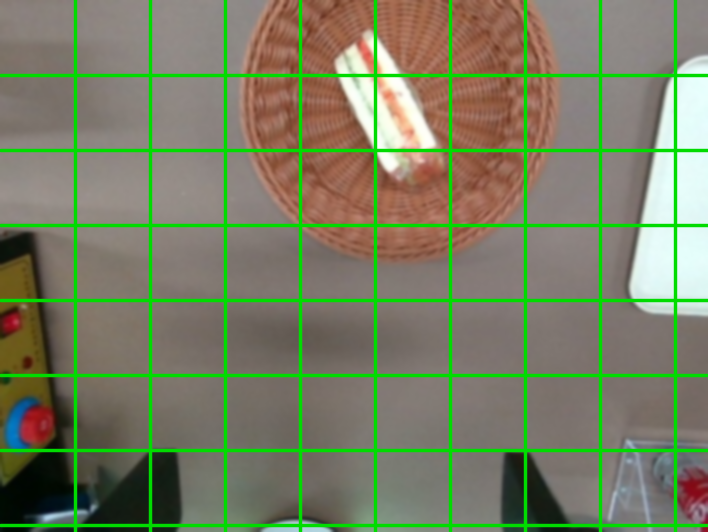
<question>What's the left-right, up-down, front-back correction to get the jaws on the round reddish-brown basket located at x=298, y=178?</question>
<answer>7.4 cm to the left / 9.2 cm up / 41.3 cm forward.</answer>
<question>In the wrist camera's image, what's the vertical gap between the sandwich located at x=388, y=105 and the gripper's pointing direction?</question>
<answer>15.0 cm up.</answer>
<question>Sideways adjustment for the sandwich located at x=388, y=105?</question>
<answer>1.6 cm to the right.</answer>
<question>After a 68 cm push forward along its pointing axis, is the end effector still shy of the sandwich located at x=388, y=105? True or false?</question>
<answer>False.</answer>
